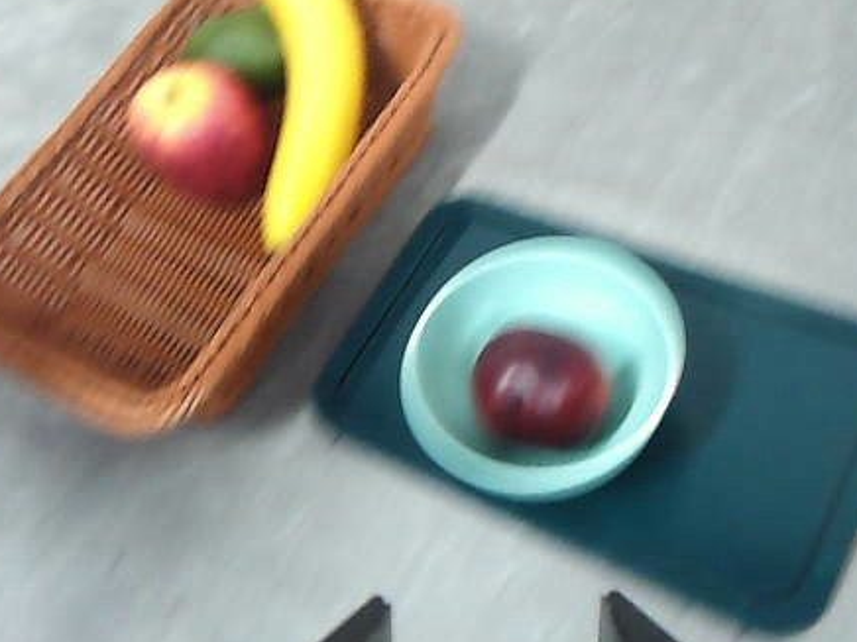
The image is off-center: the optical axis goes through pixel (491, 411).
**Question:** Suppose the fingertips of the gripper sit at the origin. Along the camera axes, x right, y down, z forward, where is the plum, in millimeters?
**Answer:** (20, -40, 255)

